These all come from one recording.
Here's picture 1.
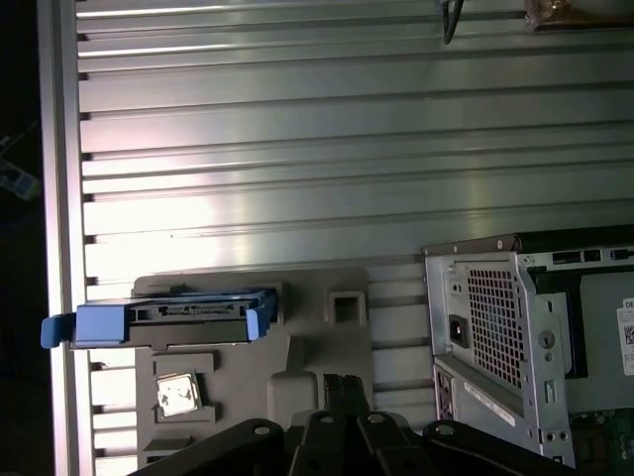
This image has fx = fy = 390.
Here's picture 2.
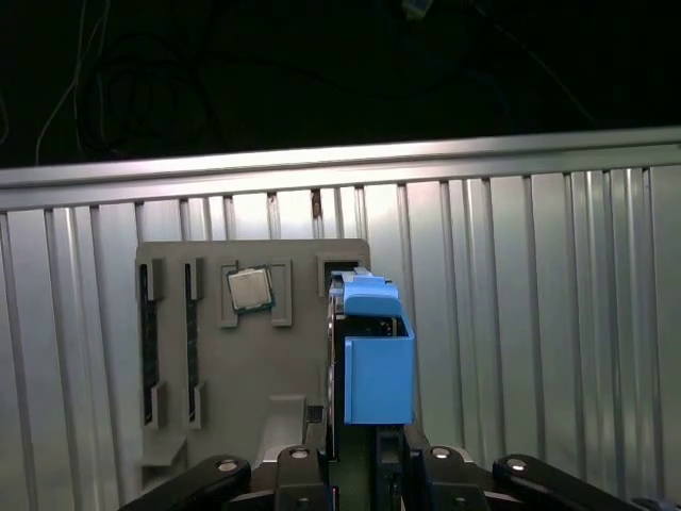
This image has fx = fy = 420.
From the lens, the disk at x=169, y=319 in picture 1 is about 21.5 cm away.
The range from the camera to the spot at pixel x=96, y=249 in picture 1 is 36.9 cm.
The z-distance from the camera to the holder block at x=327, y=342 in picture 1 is 36.5 cm.
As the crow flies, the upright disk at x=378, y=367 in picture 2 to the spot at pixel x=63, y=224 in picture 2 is 37.0 cm.
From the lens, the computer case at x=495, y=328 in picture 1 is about 27.0 cm away.
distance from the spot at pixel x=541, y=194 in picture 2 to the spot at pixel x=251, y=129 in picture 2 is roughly 90.6 cm
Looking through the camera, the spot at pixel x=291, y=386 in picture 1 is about 22.4 cm away.
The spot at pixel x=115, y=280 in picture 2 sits 37.8 cm from the camera.
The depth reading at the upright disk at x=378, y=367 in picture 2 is 11.5 cm.
